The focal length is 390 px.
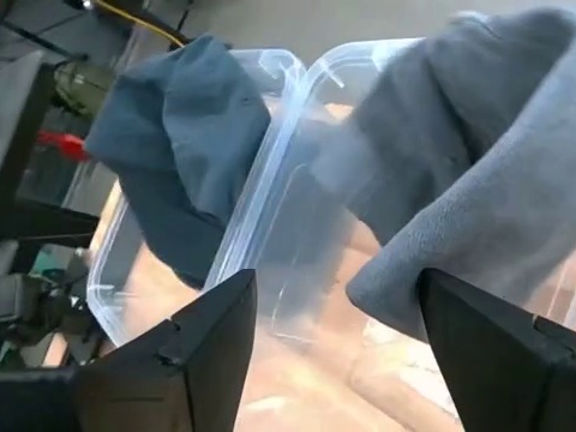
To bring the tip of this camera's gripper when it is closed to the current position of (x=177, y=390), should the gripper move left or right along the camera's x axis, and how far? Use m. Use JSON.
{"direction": "left", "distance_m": 0.032}

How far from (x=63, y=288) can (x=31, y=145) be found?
1.530ft

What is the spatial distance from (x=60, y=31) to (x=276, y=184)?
4089 mm

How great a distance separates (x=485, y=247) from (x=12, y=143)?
105.8 centimetres

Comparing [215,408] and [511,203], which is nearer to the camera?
[215,408]

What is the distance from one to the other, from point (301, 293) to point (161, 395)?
30.0 cm

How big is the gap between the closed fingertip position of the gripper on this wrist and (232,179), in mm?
172

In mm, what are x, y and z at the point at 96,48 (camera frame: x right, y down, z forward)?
(-1747, -1532, 3619)

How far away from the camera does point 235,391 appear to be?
3.37 inches

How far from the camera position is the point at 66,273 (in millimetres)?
737

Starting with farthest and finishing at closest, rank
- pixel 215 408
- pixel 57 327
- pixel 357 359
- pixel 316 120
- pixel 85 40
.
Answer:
pixel 85 40
pixel 57 327
pixel 357 359
pixel 316 120
pixel 215 408

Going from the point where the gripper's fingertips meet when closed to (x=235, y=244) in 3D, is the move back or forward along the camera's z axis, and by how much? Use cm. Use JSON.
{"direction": "forward", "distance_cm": 14.6}

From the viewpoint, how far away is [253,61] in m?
0.295

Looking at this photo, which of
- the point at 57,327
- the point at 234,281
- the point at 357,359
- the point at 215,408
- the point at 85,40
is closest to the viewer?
the point at 215,408

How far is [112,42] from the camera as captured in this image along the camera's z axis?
3666mm

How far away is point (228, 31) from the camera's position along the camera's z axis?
98.38 inches

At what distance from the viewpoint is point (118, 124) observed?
0.336 meters

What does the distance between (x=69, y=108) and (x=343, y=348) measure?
372.8cm

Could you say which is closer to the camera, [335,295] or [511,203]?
[511,203]

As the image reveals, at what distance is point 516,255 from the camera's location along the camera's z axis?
0.386ft

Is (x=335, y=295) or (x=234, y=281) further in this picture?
(x=335, y=295)

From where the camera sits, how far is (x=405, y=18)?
4.955 feet

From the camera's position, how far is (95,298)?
369 mm

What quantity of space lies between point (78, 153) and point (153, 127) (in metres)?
3.456

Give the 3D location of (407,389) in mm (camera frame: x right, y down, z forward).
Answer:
(94, 137, 300)

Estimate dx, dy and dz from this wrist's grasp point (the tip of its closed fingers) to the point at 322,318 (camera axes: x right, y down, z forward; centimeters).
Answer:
(1.7, 8.0, 26.4)

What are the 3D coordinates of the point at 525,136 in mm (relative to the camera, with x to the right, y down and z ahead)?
(62, -21, 98)
